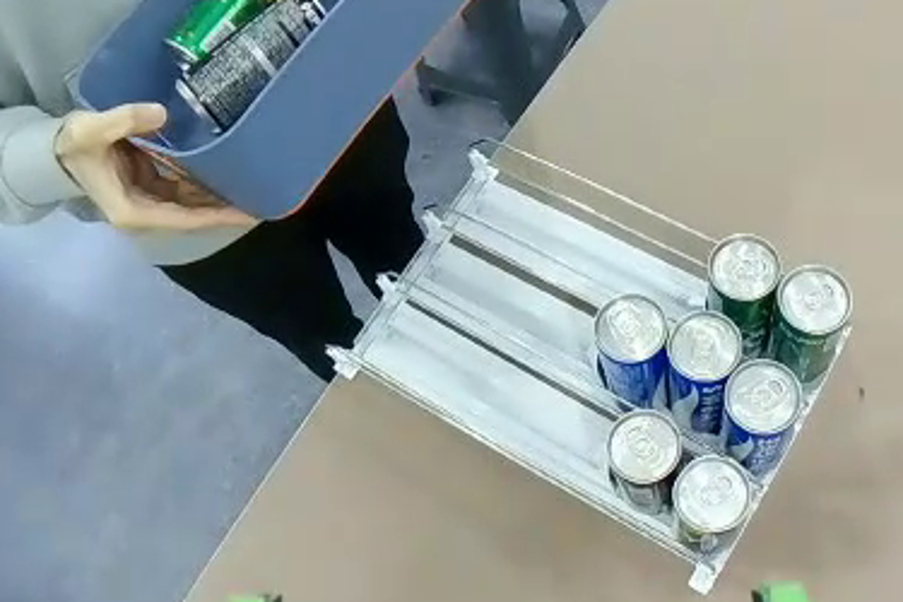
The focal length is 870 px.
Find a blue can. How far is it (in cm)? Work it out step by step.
Location: (632, 323)
Endpoints: (598, 351), (665, 351)
Apparent size = 665 - 598 = 67 px
Actual size: about 4.6 cm
Distance = focal length * actual size / apparent size = 870 * 4.6 / 67 = 59.7 cm
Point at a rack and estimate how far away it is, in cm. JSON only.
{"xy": [477, 331], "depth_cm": 75.8}
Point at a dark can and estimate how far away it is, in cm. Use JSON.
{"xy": [815, 294], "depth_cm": 57.3}
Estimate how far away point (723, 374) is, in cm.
56.5
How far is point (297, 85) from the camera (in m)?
0.523
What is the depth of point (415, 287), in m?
0.783
